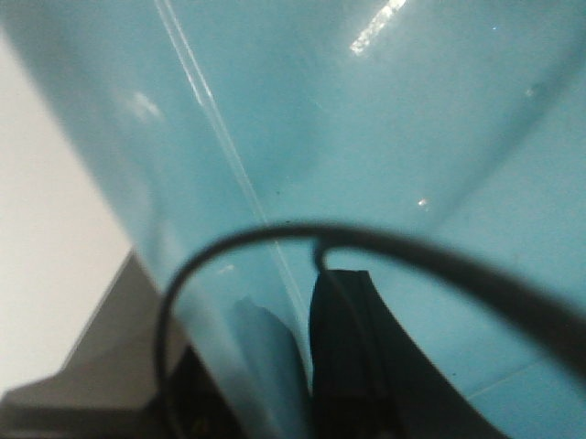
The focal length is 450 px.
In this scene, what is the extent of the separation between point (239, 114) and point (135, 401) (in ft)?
0.405

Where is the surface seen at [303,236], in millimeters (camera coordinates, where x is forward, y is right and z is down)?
(187, 9, 15)

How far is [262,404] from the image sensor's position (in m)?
0.070

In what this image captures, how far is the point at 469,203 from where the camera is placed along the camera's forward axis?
184 millimetres

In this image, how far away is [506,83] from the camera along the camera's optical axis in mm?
160

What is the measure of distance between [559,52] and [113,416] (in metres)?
0.168

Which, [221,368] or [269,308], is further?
[269,308]

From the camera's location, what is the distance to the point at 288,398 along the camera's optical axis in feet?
0.251

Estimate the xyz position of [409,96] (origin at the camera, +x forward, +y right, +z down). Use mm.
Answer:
(168, 47, -38)

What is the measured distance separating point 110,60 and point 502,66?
13.8cm

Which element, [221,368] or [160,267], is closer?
[221,368]

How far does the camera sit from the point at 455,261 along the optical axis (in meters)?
0.191

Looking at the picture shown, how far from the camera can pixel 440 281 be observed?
203 mm

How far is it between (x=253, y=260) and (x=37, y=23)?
0.113 m

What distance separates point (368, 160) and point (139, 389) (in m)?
0.132

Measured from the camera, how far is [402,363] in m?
0.078

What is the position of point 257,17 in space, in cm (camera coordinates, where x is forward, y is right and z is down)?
(15.6, -0.8, -6.2)

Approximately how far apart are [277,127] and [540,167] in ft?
0.332

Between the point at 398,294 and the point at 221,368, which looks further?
the point at 398,294

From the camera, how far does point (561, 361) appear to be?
9.00 inches

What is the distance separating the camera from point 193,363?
0.069 metres
